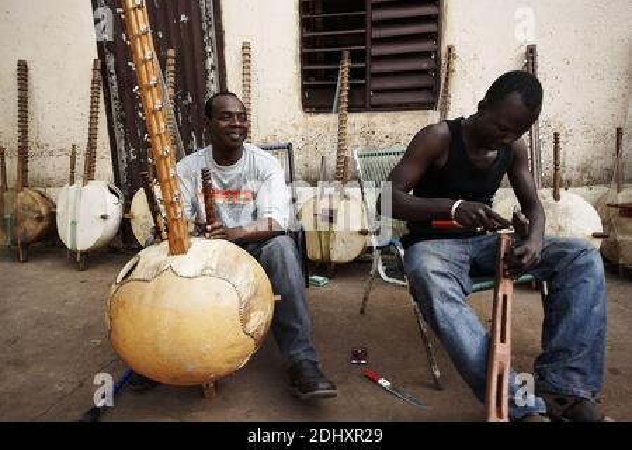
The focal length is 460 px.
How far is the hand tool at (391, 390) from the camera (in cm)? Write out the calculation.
Edges: (365, 370), (423, 408)
Real size parallel to the image plane: about 33.4 cm
Size in the image = sqrt((423 - 365)^2 + (408 - 370)^2) = 69 px
Depth = focal length * real size / size in the image = 460 * 33.4 / 69 = 222.7 cm
